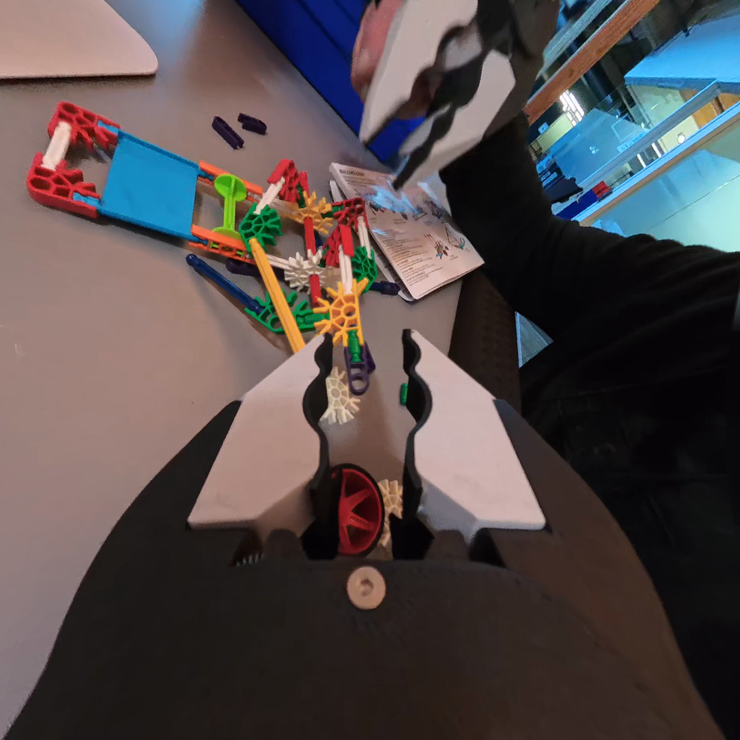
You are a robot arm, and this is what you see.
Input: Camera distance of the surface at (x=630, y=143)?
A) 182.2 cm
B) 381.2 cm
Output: B
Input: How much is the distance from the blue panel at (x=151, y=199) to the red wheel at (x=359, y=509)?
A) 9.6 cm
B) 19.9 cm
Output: B
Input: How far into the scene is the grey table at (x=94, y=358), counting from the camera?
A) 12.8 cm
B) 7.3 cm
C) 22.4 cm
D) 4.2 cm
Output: A
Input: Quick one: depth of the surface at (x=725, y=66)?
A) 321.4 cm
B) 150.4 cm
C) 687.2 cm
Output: A
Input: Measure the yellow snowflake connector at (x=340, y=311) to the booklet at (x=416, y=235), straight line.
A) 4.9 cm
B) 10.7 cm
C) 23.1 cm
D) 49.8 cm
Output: C
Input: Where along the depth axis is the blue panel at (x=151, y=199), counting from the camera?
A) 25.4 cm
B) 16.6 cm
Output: B
